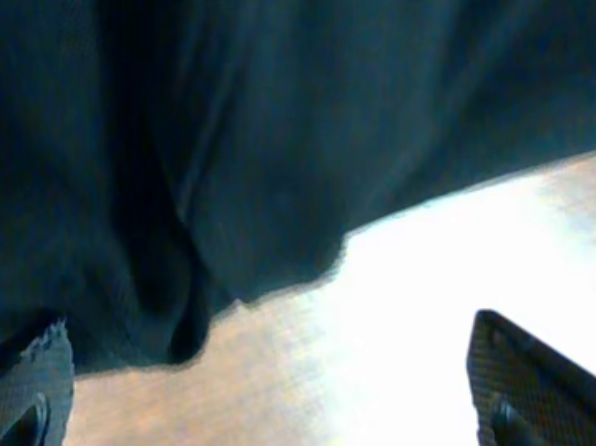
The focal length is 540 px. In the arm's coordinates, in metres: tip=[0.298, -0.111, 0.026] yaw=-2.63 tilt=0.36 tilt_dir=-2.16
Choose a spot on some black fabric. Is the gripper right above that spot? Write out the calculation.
Black fabric: pixel (123, 65)
Going straight down, the gripper lands at: (223, 252)
Gap right in the picture ≈ -0.020 m
Gap up in the picture ≈ 0.044 m
Picture right, in the arm's axes = (cos(yaw), sin(yaw)) = (cos(-2.63), sin(-2.63)) = (-0.872, -0.490)
Picture up, in the arm's axes = (-sin(yaw), cos(yaw)) = (0.490, -0.872)
Move = gap right * picture right + gap up * picture up = -0.020 * (-0.872, -0.490) + 0.044 * (0.490, -0.872) = (0.039, -0.029) m
Goal = tip + move = (0.298, -0.111) + (0.039, -0.029) = (0.337, -0.140) m
Distance to move = sqrt(0.039^2 + (-0.029)^2) = 0.049 m
Lined up (within 0.02 m)? 0.049 >= 0.02, so no
